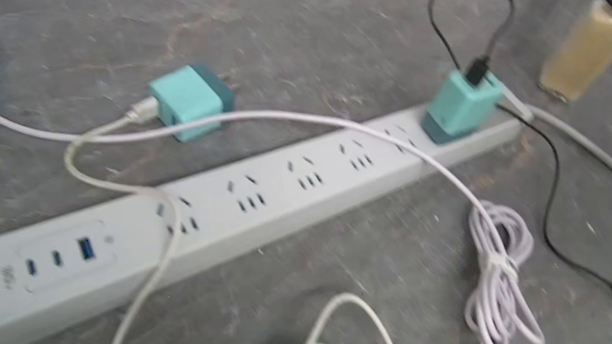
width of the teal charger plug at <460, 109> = 3.8 centimeters.
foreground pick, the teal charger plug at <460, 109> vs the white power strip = The white power strip.
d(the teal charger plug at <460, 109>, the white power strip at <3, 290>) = 27.5 centimeters.
